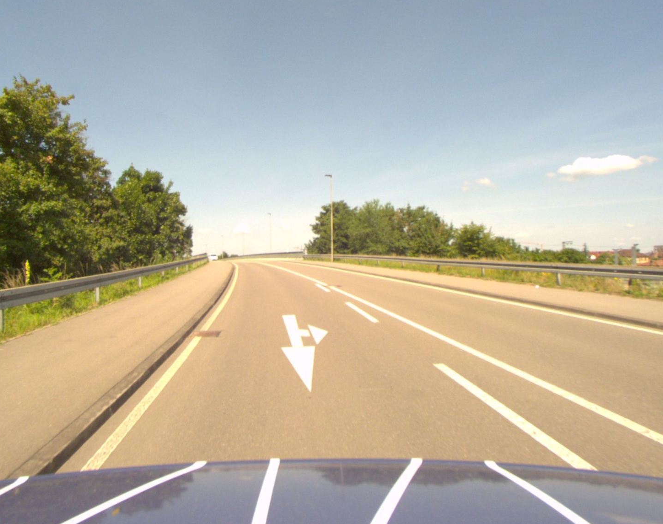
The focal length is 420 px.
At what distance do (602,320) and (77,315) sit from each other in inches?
423

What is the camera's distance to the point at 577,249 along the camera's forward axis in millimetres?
86439

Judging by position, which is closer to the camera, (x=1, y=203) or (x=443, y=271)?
(x=1, y=203)

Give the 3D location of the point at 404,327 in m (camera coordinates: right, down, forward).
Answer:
(1.38, 1.31, 8.67)

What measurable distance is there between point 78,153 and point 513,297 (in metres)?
14.0

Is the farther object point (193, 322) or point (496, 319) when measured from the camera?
point (496, 319)

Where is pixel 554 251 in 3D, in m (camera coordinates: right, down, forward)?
(40.92, -2.14, 85.13)

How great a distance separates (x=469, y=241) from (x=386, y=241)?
1624cm

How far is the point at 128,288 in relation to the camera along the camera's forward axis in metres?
13.1

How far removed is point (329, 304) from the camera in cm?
1218

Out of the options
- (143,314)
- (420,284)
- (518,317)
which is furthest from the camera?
(420,284)

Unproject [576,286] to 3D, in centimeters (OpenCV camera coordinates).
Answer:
(739, 74, 1412)

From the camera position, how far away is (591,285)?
13357 mm

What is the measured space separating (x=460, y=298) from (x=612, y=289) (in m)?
3.74

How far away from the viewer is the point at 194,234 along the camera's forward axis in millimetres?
48102

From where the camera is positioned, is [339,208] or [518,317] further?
[339,208]

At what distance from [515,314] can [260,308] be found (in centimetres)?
617

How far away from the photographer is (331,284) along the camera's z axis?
1874 cm

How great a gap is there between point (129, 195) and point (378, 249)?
844 inches

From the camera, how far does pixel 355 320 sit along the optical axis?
957 cm

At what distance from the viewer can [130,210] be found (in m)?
23.8

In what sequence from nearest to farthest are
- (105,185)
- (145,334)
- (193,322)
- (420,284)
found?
(145,334) < (193,322) < (420,284) < (105,185)

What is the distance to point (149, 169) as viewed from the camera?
122 ft
